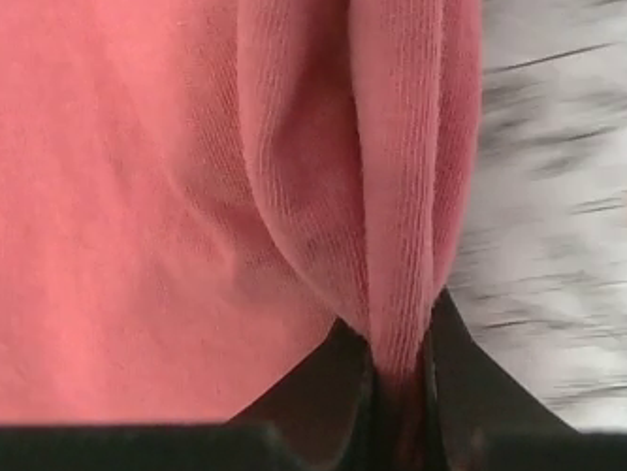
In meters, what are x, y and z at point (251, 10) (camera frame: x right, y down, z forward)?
(-0.010, -0.036, 0.120)

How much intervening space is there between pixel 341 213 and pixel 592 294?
0.270 ft

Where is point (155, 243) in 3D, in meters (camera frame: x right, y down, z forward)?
(-0.036, 0.002, 0.176)

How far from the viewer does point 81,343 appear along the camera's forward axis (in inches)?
7.78

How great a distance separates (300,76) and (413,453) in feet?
0.198

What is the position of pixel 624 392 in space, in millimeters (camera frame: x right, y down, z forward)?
(77, 39, 176)

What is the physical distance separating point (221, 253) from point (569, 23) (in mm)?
89

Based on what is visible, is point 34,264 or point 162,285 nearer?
point 162,285

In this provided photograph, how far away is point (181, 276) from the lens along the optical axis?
17.3 centimetres

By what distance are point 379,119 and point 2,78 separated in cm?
11.9

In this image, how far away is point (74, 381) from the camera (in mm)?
202

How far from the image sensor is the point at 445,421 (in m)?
0.080

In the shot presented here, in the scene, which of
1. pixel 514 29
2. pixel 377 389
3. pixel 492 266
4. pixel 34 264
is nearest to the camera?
pixel 377 389

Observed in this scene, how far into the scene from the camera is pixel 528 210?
167 mm

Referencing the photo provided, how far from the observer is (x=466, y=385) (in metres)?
0.091

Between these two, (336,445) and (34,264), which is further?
(34,264)

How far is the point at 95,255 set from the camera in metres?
0.189

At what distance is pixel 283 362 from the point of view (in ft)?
0.532

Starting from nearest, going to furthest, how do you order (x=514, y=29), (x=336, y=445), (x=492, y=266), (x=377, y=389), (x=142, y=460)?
1. (x=142, y=460)
2. (x=336, y=445)
3. (x=377, y=389)
4. (x=514, y=29)
5. (x=492, y=266)

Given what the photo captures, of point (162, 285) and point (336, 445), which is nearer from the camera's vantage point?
point (336, 445)

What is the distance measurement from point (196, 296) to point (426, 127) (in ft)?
0.271

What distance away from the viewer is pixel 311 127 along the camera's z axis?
119 mm

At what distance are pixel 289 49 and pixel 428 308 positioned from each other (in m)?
0.046
